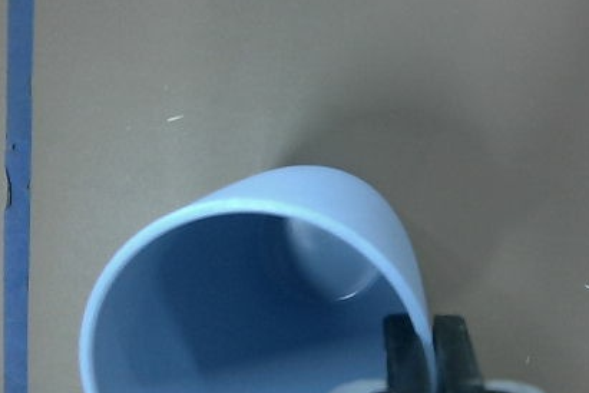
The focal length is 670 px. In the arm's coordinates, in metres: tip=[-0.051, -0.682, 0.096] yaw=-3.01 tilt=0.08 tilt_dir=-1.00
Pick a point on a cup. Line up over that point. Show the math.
Cup: at (250, 300)
Spot straight below the gripper: (426, 359)
Error right in the image: about -0.057 m
Error up in the image: about -0.002 m
Image right, in the arm's axes = (cos(yaw), sin(yaw)) = (cos(-3.01), sin(-3.01)) = (-0.991, -0.131)
Image up, in the arm's axes = (-sin(yaw), cos(yaw)) = (0.131, -0.991)
Move = error right * image right + error up * image up = -0.057 * (-0.991, -0.131) + (-0.002) * (0.131, -0.991) = (0.056, 0.009) m
Target = tip + move = (-0.051, -0.682) + (0.056, 0.009) = (0.005, -0.673) m
Distance to move = sqrt(0.056^2 + 0.009^2) = 0.057 m
Lined up to begin with (within 0.02 m)? 0.057 >= 0.02, so no
